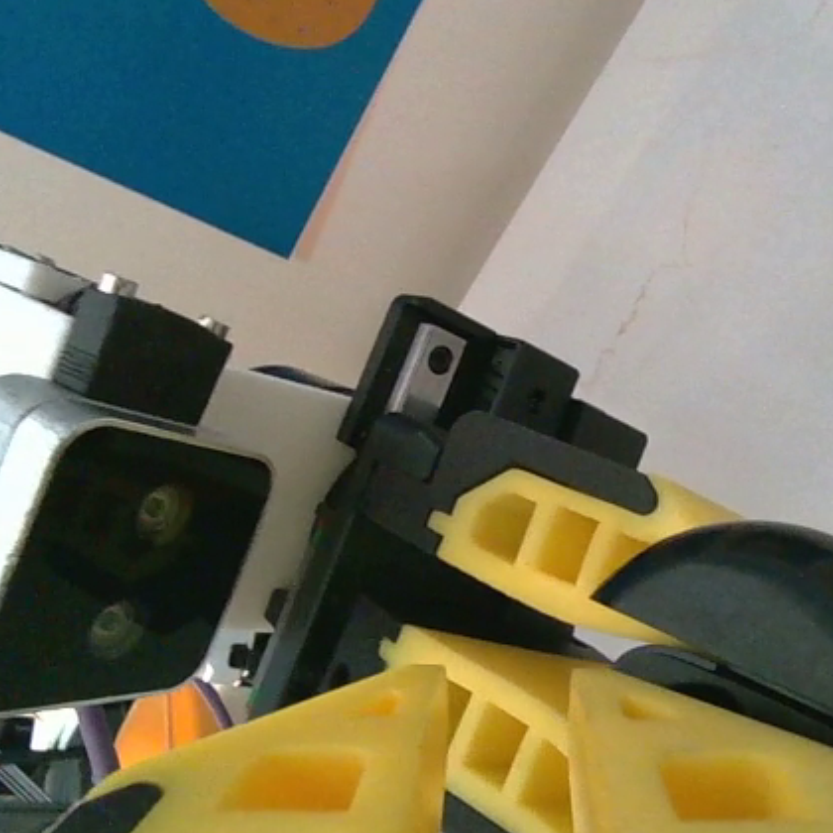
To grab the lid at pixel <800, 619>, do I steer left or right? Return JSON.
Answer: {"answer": "right"}
